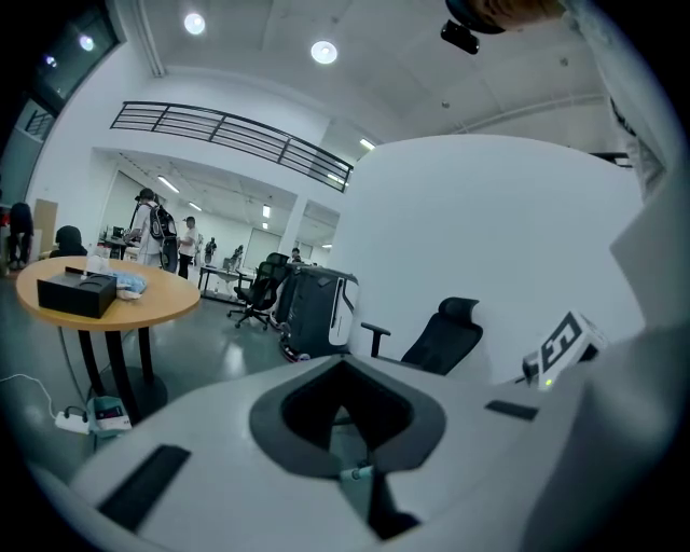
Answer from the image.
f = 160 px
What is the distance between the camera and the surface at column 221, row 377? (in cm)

100.8 cm

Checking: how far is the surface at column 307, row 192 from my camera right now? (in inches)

116.9 in

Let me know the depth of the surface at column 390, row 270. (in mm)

1719 mm

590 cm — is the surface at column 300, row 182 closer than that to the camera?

yes

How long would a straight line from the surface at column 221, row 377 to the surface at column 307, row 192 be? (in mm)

3190 mm

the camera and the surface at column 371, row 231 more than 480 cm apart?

no

